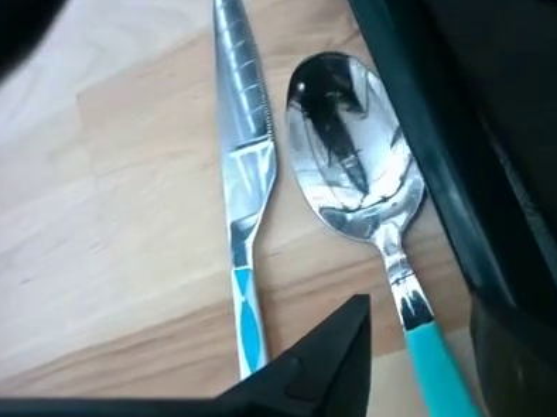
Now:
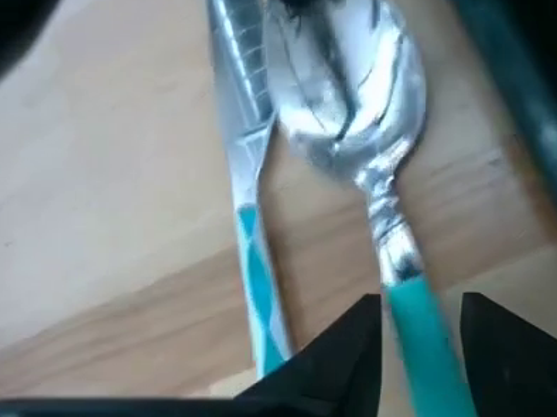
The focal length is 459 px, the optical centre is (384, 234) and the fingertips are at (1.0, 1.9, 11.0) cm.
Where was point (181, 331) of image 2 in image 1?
[177, 369]
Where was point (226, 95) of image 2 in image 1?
[230, 171]
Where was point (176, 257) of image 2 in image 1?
[177, 304]
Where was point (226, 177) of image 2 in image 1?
[225, 240]
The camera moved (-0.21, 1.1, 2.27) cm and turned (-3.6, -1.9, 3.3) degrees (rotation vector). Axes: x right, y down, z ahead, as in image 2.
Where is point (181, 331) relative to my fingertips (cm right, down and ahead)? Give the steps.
In image 1: (177, 369)
Lens distortion: small
With the camera's turn undone = (177, 369) rotated by (3.6, 1.9, -3.3) degrees = (205, 347)
Shift in x = 205 - 181 = 24 px
Pixels from centre = 205 - 384 = -179 px
Depth = (focal length * move right - pixels from centre * move ahead) / shift = (459 * (-0.21) - (-179) * 2.27) / 24 = (-96.39 - (-406.33)) / 24 = 309.94 / 24 = 12.9 cm
Right of the camera = (x - centre x) * depth / focal length = (181 - 384) * 12.9 / 459 = -5.7 cm
Down from the camera = (y - centre y) * depth / focal length = (331 - 234) * 12.9 / 459 = 2.7 cm
Offset = (right, down, depth) - fingertips = (-5.7, 2.7, 12.9) - (1.0, 1.9, 11.0) = (-6.7, 0.8, 1.9) cm
Would the fingertips close on that exact spot? no
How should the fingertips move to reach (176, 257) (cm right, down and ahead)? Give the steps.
In image 1: (177, 304)
Lens distortion: small
With the camera's turn undone = (177, 304) rotated by (3.6, 1.9, -3.3) degrees = (200, 285)
Shift in y = 285 - 257 = 28 px
Pixels from centre = 285 - 234 = 51 px
Depth = (focal length * move down - pixels from centre * move ahead) / shift = (459 * 1.1 - 51 * 2.27) / 28 = (504.9 - 115.77) / 28 = 389.13 / 28 = 13.9 cm
Right of the camera = (x - centre x) * depth / focal length = (176 - 384) * 13.9 / 459 = -6.3 cm
Down from the camera = (y - centre y) * depth / focal length = (257 - 234) * 13.9 / 459 = 0.7 cm
Offset = (right, down, depth) - fingertips = (-6.3, 0.7, 13.9) - (1.0, 1.9, 11.0) = (-7.3, -1.2, 2.9) cm
Would the fingertips close on that exact spot? no
